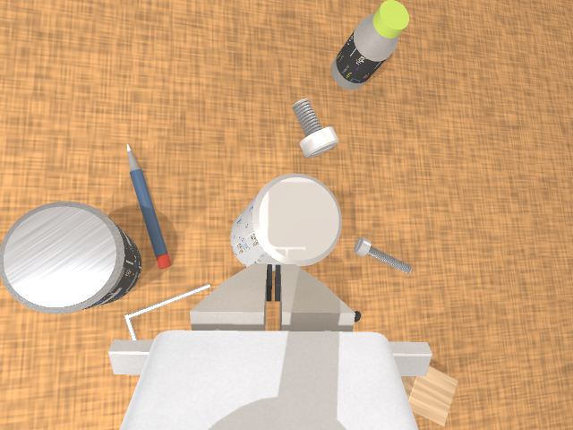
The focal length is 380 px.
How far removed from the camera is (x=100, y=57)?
36.7cm

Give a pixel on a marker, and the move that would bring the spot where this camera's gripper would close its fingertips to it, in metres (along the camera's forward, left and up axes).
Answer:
(149,212), offset (0.174, 0.118, 0.027)

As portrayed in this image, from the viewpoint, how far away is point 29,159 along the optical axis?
0.335 meters

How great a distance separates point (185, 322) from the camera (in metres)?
0.346

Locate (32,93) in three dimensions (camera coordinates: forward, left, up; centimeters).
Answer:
(34.5, 23.0, 11.0)

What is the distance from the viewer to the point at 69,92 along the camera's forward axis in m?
0.354

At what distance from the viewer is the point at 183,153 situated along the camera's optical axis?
37.3 cm

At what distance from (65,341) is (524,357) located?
1.558 ft

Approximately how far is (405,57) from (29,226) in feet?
1.416

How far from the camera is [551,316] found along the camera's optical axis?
457mm

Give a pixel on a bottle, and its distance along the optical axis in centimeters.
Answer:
[370, 45], 36.5 centimeters

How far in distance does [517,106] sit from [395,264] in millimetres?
292

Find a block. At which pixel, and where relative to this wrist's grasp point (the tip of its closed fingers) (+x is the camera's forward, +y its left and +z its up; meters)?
[431,394], offset (0.182, -0.139, -0.140)

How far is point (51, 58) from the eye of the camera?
35.5 cm

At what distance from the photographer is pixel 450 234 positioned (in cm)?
43.9

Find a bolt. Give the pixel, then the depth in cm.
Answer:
(313, 131), 38.7 cm

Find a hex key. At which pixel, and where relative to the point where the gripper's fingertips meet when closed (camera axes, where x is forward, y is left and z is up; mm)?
(158,305), offset (170, 108, -55)

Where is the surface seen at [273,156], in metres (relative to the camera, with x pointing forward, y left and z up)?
(0.397, 0.014, 0.061)

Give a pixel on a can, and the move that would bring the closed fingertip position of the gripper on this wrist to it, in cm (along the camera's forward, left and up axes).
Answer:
[287,223], offset (9.1, -0.7, 2.0)

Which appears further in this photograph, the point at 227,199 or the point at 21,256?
the point at 227,199

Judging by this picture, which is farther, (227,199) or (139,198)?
(227,199)

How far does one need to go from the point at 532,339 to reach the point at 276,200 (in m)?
0.379
